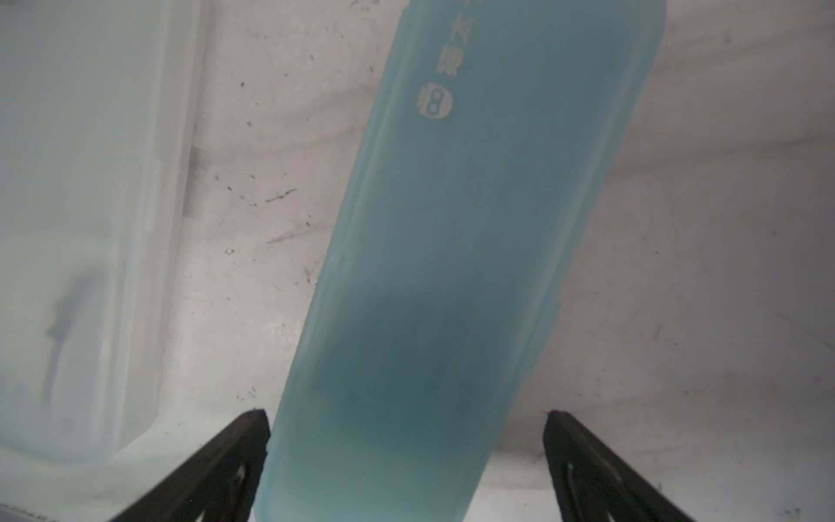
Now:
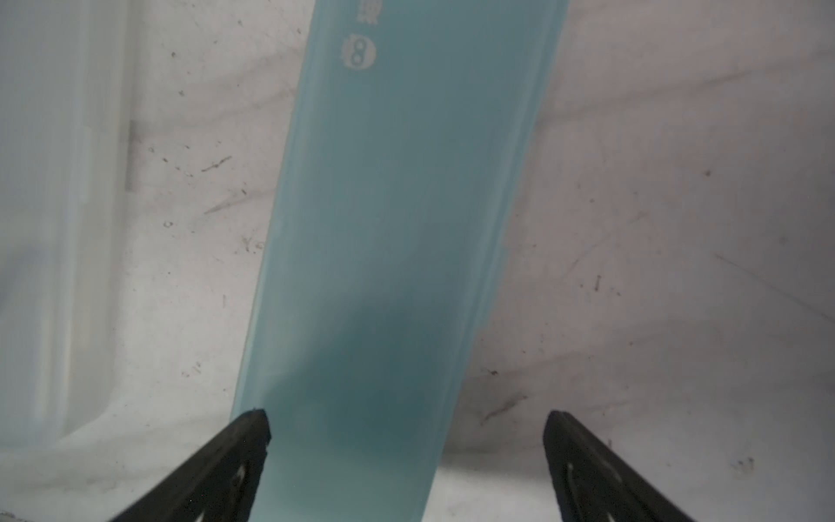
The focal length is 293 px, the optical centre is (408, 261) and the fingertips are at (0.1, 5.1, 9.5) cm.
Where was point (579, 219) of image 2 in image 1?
[642, 270]
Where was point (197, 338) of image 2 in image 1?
[254, 363]
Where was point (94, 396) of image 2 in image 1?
[147, 414]
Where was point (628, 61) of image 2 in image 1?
[700, 120]
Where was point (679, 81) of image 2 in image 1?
[751, 142]
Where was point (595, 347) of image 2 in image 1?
[650, 394]
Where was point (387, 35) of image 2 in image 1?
[465, 86]
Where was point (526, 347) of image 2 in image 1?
[583, 390]
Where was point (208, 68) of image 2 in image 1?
[277, 101]
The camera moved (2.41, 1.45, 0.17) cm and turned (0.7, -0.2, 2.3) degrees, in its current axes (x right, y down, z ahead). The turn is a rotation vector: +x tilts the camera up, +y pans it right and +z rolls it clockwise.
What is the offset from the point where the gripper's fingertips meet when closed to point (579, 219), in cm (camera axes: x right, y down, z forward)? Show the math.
Same point in image 1: (642, 270)
Lens distortion: small
Corrected for the turn = (642, 270) rotated by (-0.7, 0.2, -2.3) degrees = (644, 264)
Disparity in x = 644 - 579 = 65 px
Pixels from centre = 644 - 408 = 236 px
Depth = (focal length * move right - pixels from centre * move ahead) / disparity = (293 * 2.41 - 236 * 0.17) / 65 = (706.13 - 40.12) / 65 = 666.01 / 65 = 10.2 cm
Right of the camera: about 6.0 cm
Down from the camera: about -1.3 cm
From the fingertips = (right, down, depth) - fingertips = (6.0, -1.3, 10.2) - (0.1, 5.1, 9.5) = (5.9, -6.4, 0.7) cm
Between the fingers? no
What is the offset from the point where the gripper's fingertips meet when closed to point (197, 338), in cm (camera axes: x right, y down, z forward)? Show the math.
Same point in image 1: (254, 363)
Lens distortion: small
Corrected for the turn = (254, 363) rotated by (-0.7, 0.2, -2.3) degrees = (259, 373)
Disparity in x = 259 - 197 = 62 px
Pixels from centre = 259 - 408 = -149 px
Depth = (focal length * move right - pixels from centre * move ahead) / disparity = (293 * 2.41 - (-149) * 0.17) / 62 = (706.13 - (-25.33)) / 62 = 731.46 / 62 = 11.8 cm
Right of the camera: about -8.5 cm
Down from the camera: about 2.9 cm
From the fingertips = (right, down, depth) - fingertips = (-8.5, 2.9, 11.8) - (0.1, 5.1, 9.5) = (-8.6, -2.2, 2.3) cm
Between the fingers? no
